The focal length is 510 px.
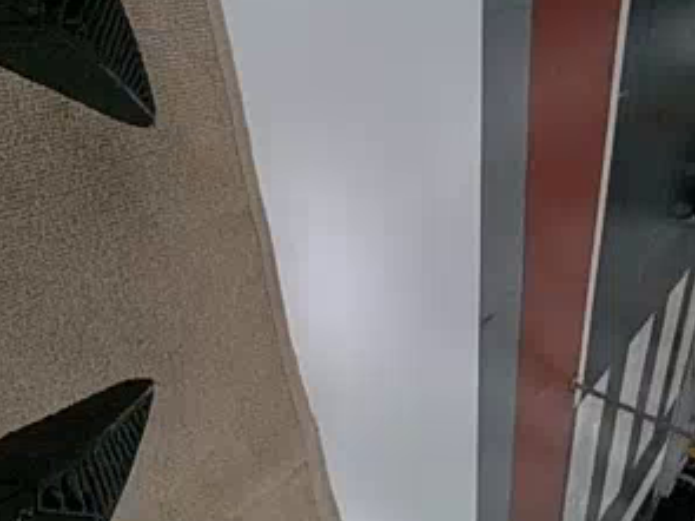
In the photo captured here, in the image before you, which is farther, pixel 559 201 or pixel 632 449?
pixel 632 449

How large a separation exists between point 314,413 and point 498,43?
1.74 m

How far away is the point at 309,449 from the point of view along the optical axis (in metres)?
0.38

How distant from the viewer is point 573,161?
2.48m

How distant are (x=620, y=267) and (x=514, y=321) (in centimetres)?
150.2

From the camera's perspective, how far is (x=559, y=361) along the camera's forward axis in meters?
3.09

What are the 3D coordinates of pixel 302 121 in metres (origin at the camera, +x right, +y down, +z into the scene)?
(-0.026, -0.082, 0.299)

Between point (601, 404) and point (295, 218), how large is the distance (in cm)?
441.7

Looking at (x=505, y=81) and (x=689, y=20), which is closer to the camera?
(x=505, y=81)

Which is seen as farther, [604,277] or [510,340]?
[604,277]

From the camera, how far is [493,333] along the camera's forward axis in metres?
2.34

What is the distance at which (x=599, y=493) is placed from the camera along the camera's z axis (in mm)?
4824

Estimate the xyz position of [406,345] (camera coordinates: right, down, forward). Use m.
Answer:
(0.050, 0.072, 0.434)

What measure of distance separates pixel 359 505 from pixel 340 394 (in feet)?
0.43

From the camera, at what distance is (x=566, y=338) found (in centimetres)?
306.4

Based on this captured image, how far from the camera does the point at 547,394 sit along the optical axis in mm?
3102

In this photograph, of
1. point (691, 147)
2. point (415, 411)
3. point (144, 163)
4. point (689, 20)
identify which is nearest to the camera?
point (144, 163)

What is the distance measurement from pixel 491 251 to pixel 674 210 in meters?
2.90

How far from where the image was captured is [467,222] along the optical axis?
1.467ft

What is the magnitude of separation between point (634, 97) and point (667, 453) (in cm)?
620.2

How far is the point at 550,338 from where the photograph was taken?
9.433 feet

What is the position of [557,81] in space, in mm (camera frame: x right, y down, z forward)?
(900, -769, 2153)

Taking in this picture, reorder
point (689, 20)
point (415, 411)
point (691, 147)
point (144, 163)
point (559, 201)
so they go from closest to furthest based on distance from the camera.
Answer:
point (144, 163) < point (415, 411) < point (559, 201) < point (689, 20) < point (691, 147)
